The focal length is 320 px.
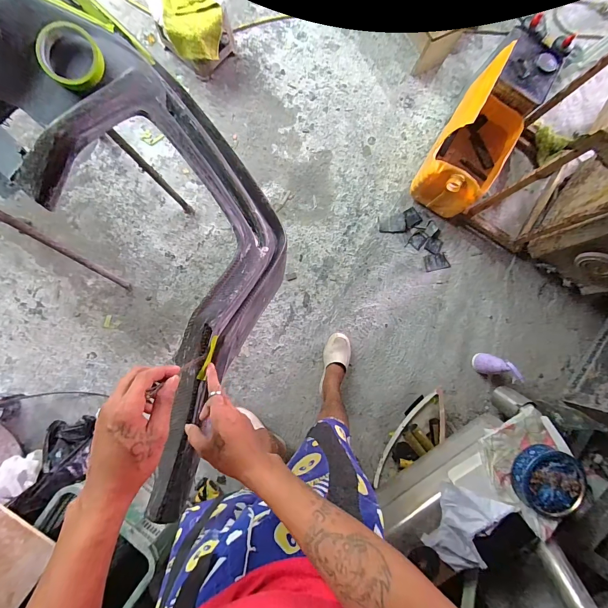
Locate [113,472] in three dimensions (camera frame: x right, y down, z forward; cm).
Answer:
(-18.6, 16.5, 31.3)

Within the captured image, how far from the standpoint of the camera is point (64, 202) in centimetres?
128.6

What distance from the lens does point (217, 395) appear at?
1.560 ft

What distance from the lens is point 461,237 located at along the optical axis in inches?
56.34

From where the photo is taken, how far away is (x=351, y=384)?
1304mm

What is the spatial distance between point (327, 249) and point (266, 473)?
1062 mm

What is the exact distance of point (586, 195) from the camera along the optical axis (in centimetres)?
128.4

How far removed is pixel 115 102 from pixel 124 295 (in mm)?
908

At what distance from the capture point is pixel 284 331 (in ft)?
4.25

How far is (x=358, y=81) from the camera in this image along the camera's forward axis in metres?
1.46

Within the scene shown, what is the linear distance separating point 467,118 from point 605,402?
109.6 centimetres

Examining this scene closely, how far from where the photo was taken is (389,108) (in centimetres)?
146.9

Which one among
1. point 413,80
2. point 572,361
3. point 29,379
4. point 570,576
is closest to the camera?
point 570,576

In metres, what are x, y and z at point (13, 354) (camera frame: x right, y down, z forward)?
(-1.114, 0.192, 1.222)

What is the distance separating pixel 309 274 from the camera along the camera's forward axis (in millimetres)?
1331

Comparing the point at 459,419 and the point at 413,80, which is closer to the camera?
the point at 459,419

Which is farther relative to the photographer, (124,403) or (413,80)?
(413,80)

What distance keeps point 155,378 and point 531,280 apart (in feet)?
5.32

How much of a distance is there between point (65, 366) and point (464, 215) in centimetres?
174.0

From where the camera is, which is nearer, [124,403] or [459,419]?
[124,403]

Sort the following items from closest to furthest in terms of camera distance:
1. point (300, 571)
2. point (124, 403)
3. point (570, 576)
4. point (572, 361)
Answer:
point (124, 403), point (300, 571), point (570, 576), point (572, 361)

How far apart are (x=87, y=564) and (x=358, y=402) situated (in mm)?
1108

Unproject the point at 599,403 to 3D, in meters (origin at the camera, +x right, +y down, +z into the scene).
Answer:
(1.070, 0.362, 1.154)
